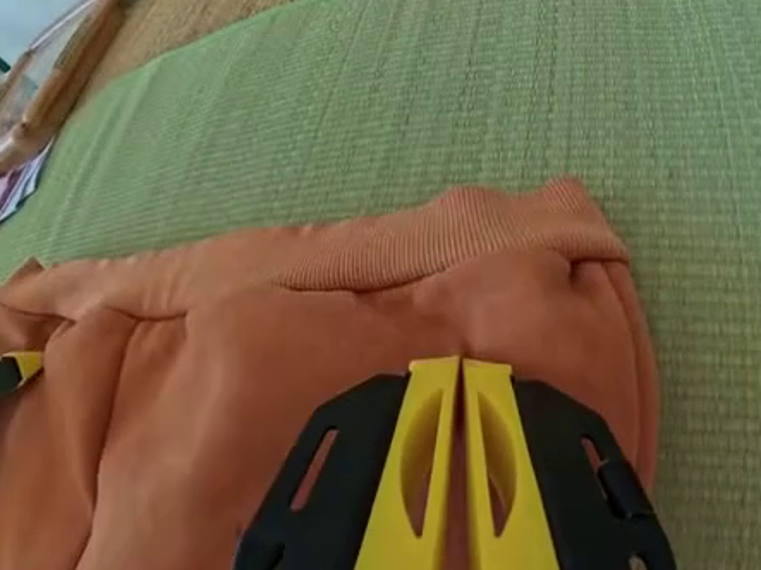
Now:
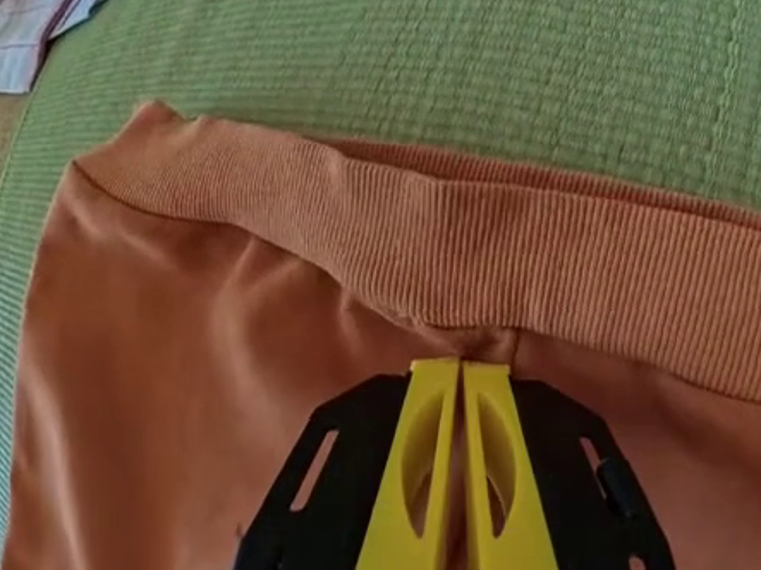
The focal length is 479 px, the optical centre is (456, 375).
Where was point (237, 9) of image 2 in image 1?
[87, 198]
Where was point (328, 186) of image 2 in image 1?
[86, 282]
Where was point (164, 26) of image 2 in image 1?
[53, 213]
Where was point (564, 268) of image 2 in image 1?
[155, 289]
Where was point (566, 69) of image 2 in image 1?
[214, 195]
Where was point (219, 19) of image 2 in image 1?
[78, 206]
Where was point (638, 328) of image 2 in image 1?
[179, 306]
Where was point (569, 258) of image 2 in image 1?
[158, 284]
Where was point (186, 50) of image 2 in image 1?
[62, 227]
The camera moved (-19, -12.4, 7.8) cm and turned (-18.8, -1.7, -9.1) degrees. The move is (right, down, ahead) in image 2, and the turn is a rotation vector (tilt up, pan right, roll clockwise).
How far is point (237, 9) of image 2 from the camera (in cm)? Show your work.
Match in image 1: (87, 198)
Lens distortion: too large to triangulate
Depth by eye ≈ 23.9 cm
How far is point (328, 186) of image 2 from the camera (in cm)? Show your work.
Match in image 1: (86, 282)
Lens distortion: too large to triangulate
Depth by eye ≈ 17.0 cm
